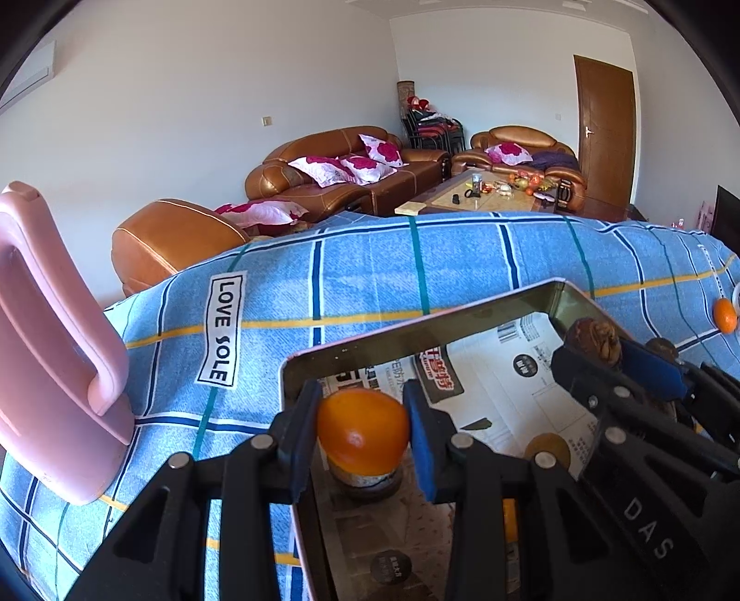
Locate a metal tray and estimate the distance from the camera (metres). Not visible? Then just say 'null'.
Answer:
<416, 326>, 0.157 m
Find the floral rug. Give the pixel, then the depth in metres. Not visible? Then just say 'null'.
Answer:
null
